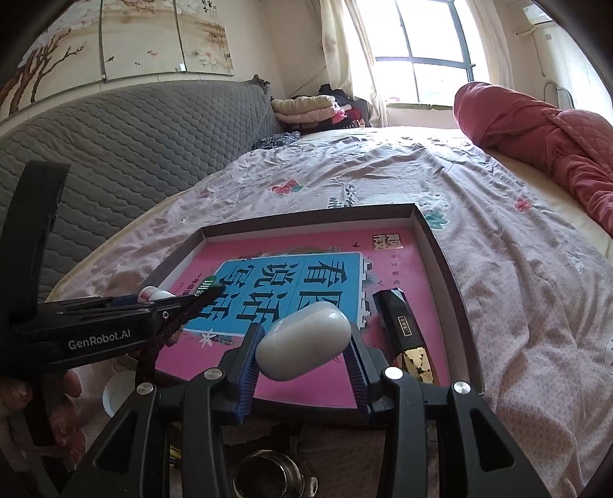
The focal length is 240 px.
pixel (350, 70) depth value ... 182.6cm
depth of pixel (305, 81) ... 209.2cm
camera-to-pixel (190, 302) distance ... 15.9cm
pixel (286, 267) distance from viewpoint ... 24.6cm
